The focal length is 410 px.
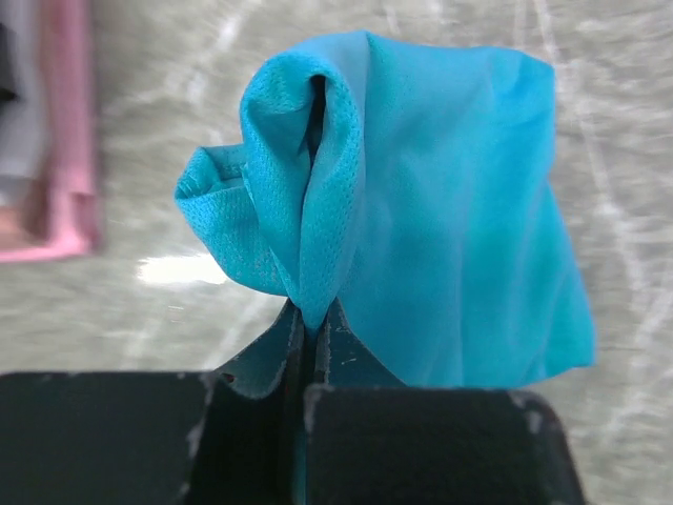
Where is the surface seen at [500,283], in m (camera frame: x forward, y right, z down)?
(0.234, 0.094, 0.016)

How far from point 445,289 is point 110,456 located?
0.21m

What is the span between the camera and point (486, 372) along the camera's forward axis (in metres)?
0.23

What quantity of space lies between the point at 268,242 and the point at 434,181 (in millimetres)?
132

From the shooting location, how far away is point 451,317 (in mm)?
225

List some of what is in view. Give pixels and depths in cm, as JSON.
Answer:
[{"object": "teal-blue t-shirt", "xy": [452, 210], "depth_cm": 22.9}]

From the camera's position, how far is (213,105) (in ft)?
0.85

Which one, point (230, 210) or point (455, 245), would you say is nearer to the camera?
point (230, 210)

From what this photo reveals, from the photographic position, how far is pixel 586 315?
246mm

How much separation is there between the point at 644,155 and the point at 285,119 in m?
0.27

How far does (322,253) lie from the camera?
116 millimetres

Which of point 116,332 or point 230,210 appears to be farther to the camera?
point 116,332

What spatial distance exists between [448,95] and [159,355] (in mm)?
227

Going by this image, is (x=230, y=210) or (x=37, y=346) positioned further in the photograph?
(x=37, y=346)

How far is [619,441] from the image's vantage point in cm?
26.0

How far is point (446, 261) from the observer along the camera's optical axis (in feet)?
0.74

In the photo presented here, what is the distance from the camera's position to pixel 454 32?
0.876ft

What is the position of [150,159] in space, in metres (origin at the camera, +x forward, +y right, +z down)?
(0.256, -0.115, -0.060)
